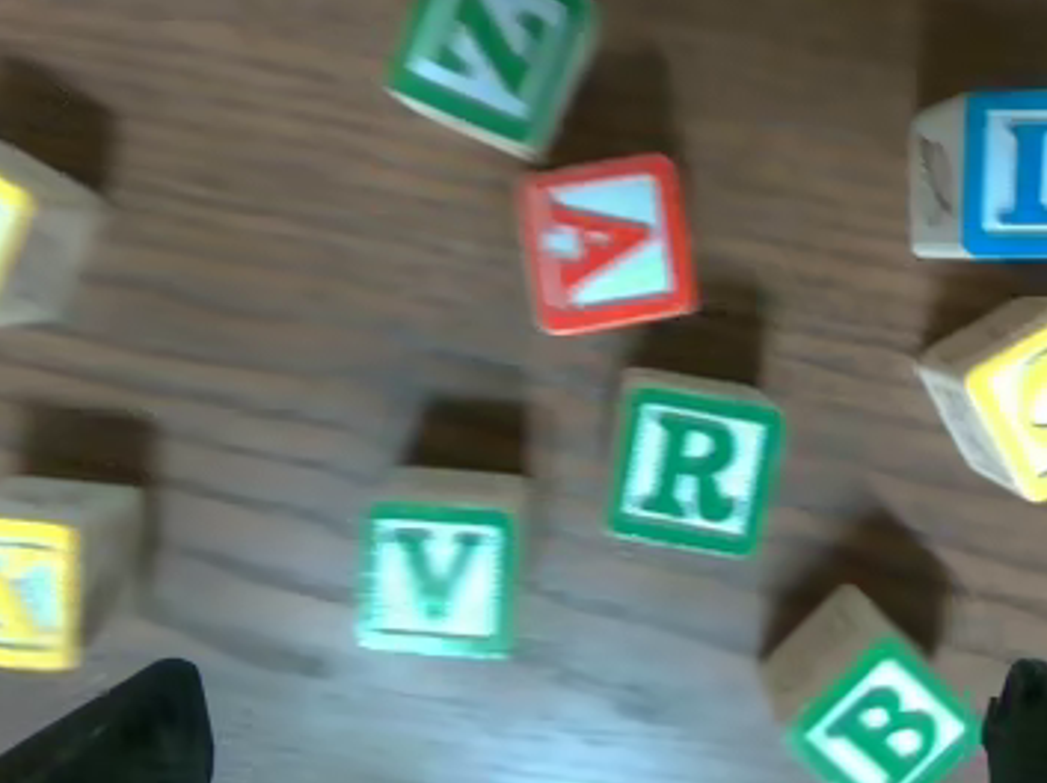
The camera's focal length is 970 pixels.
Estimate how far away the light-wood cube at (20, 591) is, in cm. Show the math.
Real size: about 3.9 cm
Endpoints: (13, 669), (32, 480)
Size in pixels = sqrt((32 - 13)^2 + (669 - 480)^2) = 190 px
Distance from the camera = focal length * real size / size in pixels = 970 * 3.9 / 190 = 19.9 cm
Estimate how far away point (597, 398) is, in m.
0.211
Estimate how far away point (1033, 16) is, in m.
0.201
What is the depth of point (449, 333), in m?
0.210
